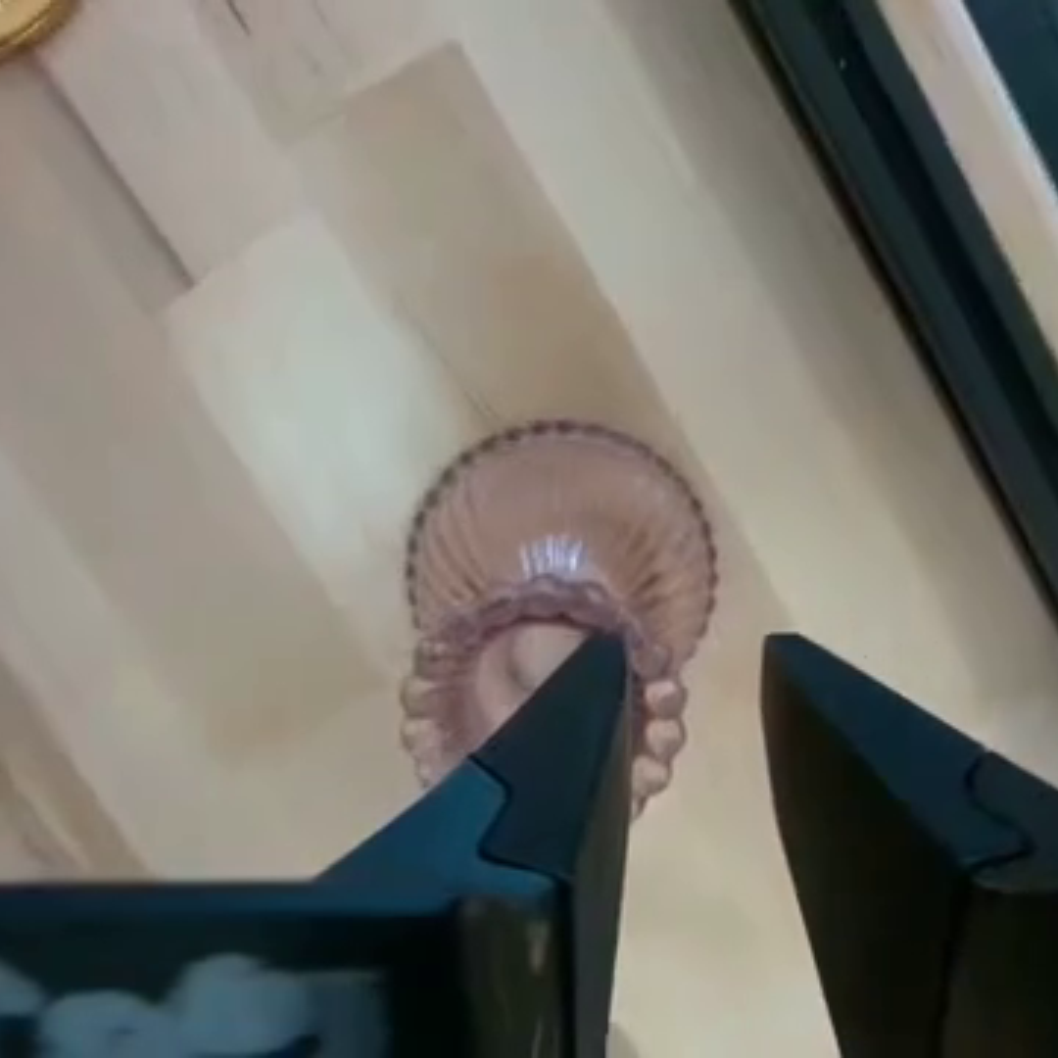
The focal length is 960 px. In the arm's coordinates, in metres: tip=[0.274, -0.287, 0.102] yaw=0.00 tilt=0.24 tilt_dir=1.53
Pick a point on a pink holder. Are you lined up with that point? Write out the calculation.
Pink holder: at (562, 559)
Spot straight below the gripper: (671, 548)
Error right in the picture ≈ -0.024 m
Error up in the picture ≈ -0.002 m
Picture right, in the arm's axes = (cos(yaw), sin(yaw)) = (cos(0.00), sin(0.00)) = (1.000, 0.000)
Picture up, in the arm's axes = (-sin(yaw), cos(yaw)) = (0.000, 1.000)
Move = error right × picture right + error up × picture up = -0.024 × (1.000, 0.000) + (-0.002) × (0.000, 1.000) = (-0.024, -0.002) m
Target = tip + move = (0.274, -0.287) + (-0.024, -0.002) = (0.250, -0.289) m
Length of the move = √((-0.024)² + (-0.002)²) = 0.024 m
Lined up (within 0.02 m)? 0.024 ≥ 0.02, so no
